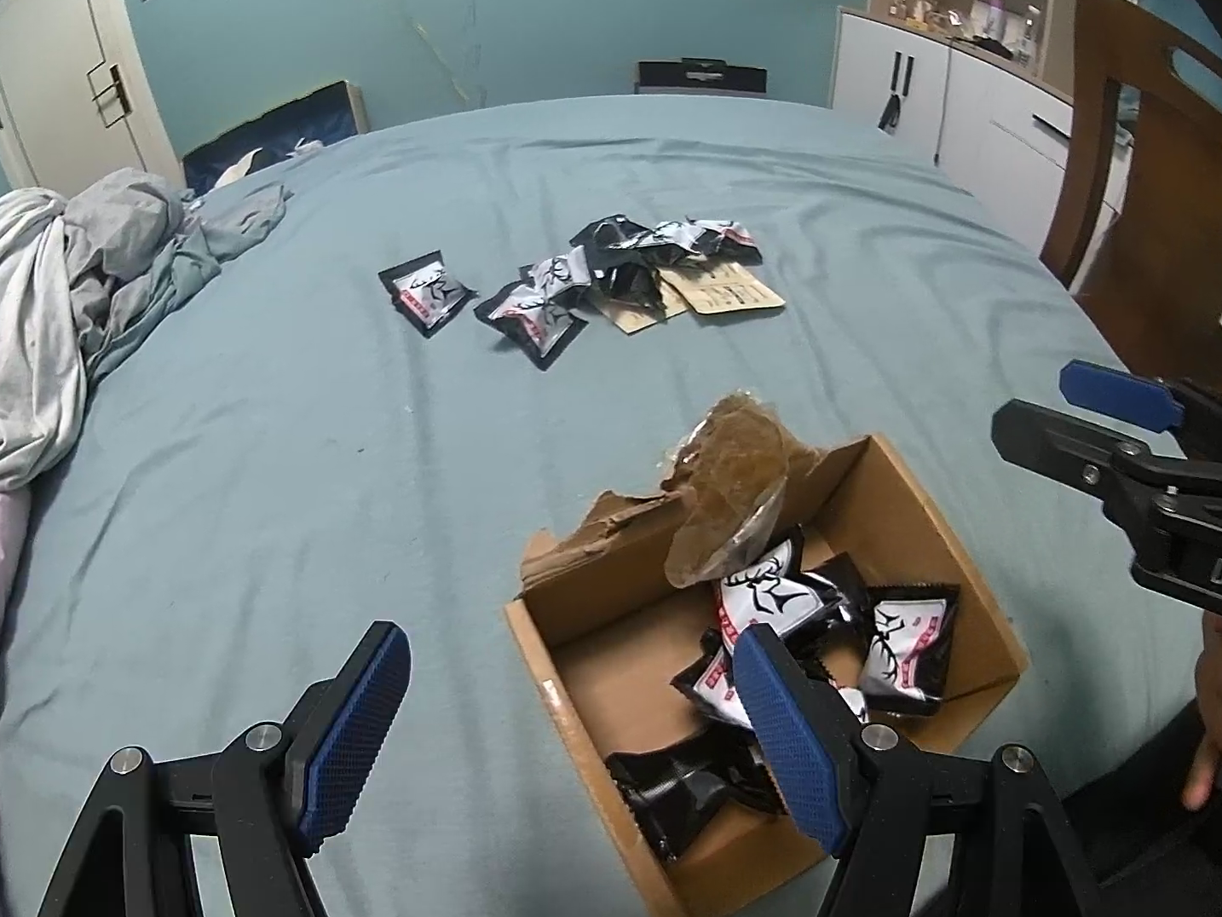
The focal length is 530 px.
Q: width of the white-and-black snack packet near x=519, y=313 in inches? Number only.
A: 1.4
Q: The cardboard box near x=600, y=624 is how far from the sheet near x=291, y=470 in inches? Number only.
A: 8.6
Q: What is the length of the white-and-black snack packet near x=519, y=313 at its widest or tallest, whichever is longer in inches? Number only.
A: 2.4
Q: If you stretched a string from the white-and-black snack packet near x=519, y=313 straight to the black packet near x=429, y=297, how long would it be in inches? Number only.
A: 3.4
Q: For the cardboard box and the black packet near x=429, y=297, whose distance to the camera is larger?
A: black packet
